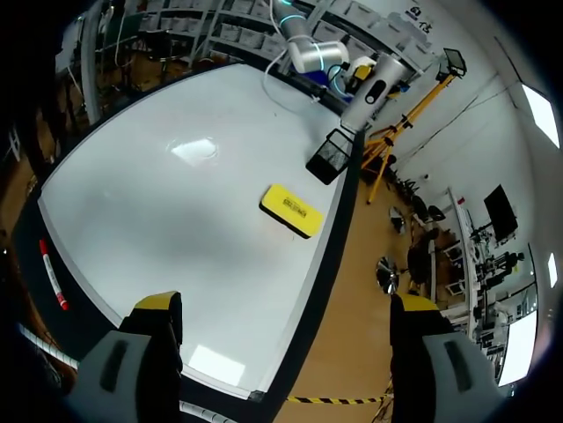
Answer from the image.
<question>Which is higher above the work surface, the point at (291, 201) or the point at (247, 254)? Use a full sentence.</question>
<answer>The one that's higher is the point at (291, 201).</answer>
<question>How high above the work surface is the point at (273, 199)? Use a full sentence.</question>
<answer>Relative to the work surface, the height of the point at (273, 199) is 25 mm.</answer>
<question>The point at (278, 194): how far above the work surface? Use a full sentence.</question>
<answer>The point at (278, 194) is 26 mm above the work surface.</answer>
